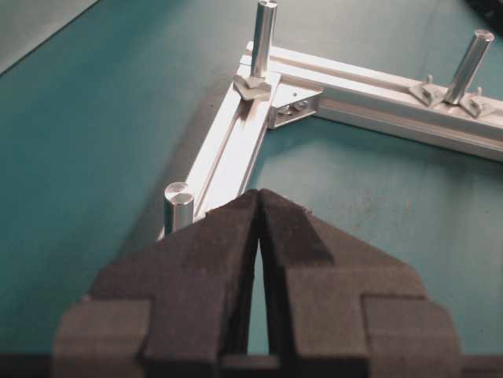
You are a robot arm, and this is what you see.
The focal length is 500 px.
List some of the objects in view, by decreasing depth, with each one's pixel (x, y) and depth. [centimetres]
metal slot nut: [426, 92]; 34.9 cm
metal corner bracket: [273, 87]; 34.5 cm
silver metal rod: [266, 16]; 32.0 cm
silver metal rod: [482, 40]; 31.0 cm
silver metal rod: [178, 200]; 19.3 cm

